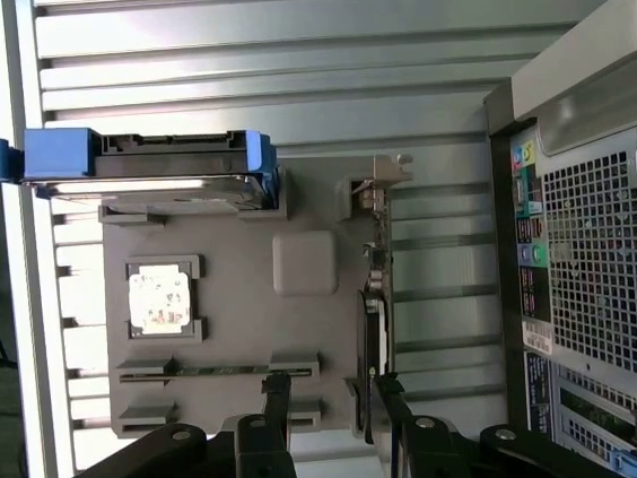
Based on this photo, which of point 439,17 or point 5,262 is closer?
point 439,17

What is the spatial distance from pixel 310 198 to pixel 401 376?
0.156m

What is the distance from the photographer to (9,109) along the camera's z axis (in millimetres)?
336

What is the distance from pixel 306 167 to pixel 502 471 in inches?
10.60

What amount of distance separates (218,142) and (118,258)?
0.187m

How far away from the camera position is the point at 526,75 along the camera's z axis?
0.907 ft

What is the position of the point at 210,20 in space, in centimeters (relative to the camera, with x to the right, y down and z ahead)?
(-8.3, -16.7, 34.3)

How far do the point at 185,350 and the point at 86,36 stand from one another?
254mm

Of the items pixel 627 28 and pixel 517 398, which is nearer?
pixel 627 28

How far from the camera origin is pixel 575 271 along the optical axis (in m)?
0.266

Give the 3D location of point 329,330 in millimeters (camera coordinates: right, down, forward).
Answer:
(8, 70, 338)

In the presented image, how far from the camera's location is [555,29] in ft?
1.147

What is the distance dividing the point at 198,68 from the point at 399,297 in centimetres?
23.5

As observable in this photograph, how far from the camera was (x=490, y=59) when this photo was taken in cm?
34.9

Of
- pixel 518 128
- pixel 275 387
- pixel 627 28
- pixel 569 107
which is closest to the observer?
pixel 275 387

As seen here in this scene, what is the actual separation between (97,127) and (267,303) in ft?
0.621

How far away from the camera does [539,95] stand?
0.265 meters

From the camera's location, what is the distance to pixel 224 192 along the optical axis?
20.8 centimetres

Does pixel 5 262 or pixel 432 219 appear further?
pixel 5 262

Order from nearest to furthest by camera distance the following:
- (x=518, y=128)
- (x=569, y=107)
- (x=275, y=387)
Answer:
(x=275, y=387)
(x=569, y=107)
(x=518, y=128)

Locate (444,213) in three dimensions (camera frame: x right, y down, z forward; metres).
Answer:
(0.097, -0.020, 0.347)

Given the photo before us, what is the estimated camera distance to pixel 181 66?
343 millimetres

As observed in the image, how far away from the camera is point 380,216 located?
0.278m
